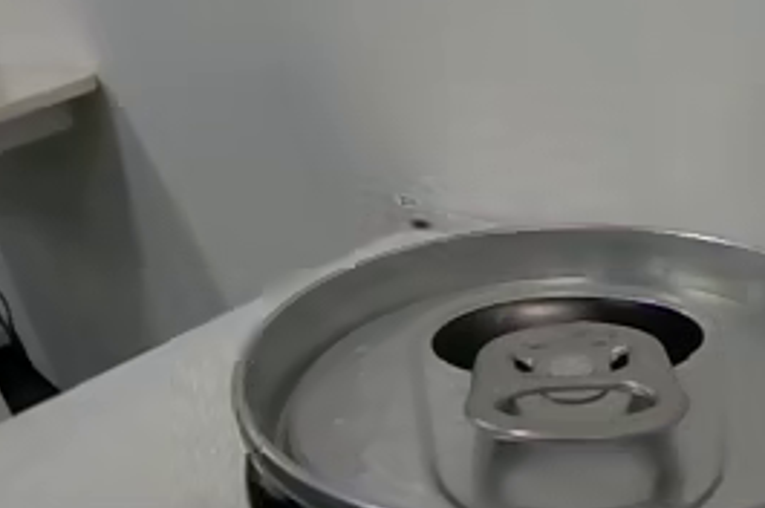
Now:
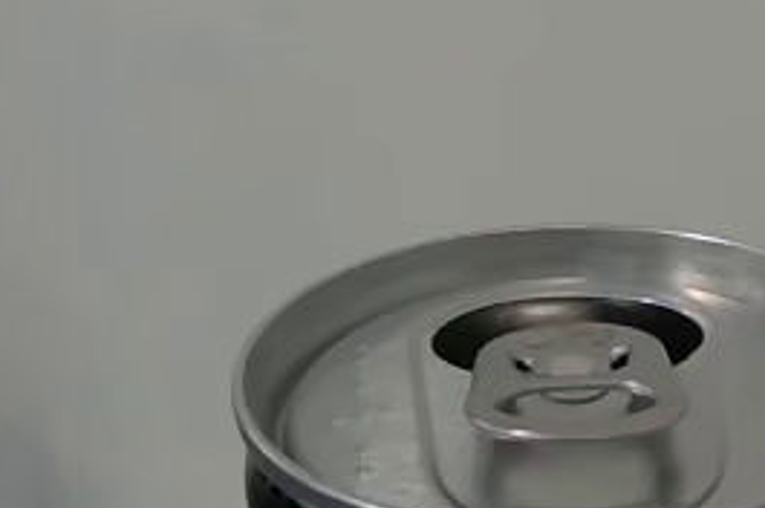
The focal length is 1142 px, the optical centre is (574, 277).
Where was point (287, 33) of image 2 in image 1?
out of view
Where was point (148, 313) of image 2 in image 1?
out of view
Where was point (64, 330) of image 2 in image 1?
out of view
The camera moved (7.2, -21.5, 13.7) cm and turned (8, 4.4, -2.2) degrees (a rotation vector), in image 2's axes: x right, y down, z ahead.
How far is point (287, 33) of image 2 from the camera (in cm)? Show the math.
Match in image 1: out of view, so can't triangulate
Depth by eye ≈ 42.0 cm
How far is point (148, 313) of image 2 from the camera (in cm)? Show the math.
Match in image 1: out of view, so can't triangulate
Depth by eye ≈ 60.9 cm
